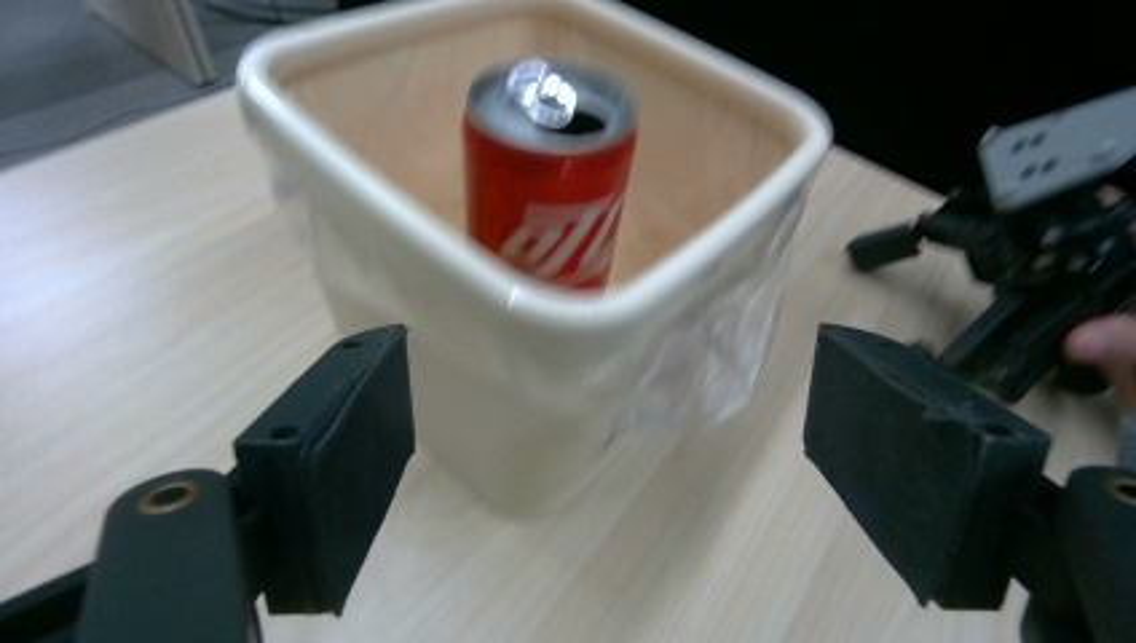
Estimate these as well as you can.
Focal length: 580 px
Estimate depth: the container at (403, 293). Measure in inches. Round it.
around 7 in
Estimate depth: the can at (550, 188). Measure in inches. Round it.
around 7 in
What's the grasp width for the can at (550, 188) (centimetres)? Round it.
around 5 cm
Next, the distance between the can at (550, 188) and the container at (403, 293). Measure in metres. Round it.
around 0.05 m
